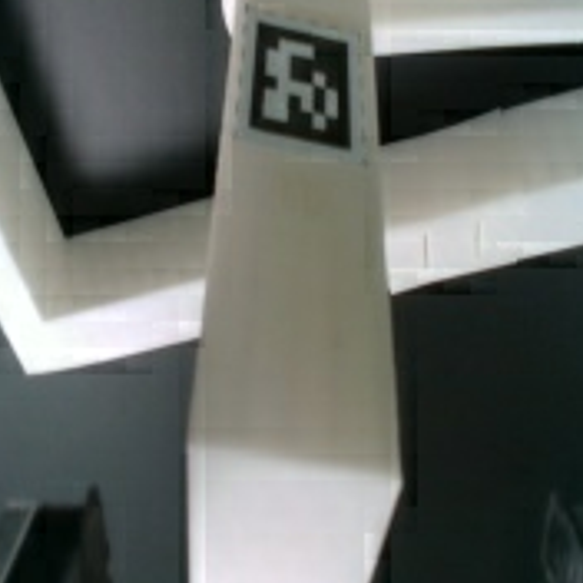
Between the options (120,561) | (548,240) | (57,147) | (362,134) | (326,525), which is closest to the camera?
(326,525)

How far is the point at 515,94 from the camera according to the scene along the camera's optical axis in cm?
21.7

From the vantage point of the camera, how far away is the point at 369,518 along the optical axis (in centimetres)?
7.9

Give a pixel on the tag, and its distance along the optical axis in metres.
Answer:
[306,81], 0.106 metres

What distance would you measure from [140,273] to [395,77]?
121 millimetres

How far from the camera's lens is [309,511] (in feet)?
0.260

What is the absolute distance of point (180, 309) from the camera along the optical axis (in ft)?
0.757

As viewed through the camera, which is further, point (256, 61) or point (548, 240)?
point (548, 240)

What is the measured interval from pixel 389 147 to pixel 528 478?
7.35 inches

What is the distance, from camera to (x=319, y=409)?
78 millimetres

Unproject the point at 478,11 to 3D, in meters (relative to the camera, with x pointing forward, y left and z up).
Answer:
(0.168, -0.060, 0.051)

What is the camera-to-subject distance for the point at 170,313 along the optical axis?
0.232m

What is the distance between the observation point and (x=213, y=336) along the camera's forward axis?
80 millimetres

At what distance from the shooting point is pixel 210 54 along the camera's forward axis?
21.1 cm

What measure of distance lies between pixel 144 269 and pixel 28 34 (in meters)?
0.070

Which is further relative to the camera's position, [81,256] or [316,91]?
[81,256]

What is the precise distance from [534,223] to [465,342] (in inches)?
3.29

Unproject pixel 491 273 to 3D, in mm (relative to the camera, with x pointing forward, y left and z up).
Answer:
(261, -100, 5)
